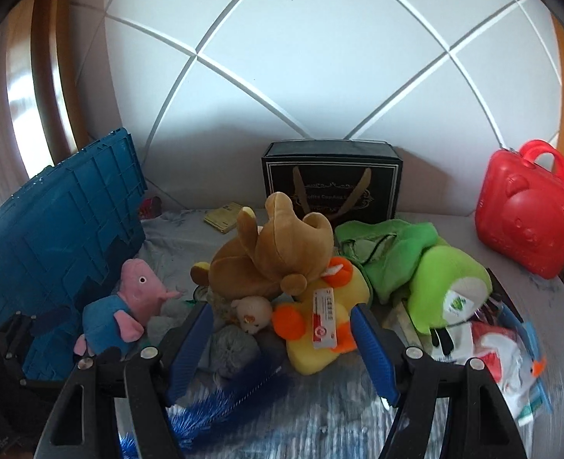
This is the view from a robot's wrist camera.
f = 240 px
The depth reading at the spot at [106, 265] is 14.6 inches.
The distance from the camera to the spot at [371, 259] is 13.9 inches.
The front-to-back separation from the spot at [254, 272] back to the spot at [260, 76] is 6.7 inches.
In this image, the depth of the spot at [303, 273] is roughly 9.8 inches.
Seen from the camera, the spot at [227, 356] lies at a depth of 10.1 inches.
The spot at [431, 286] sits 9.6 inches from the camera.
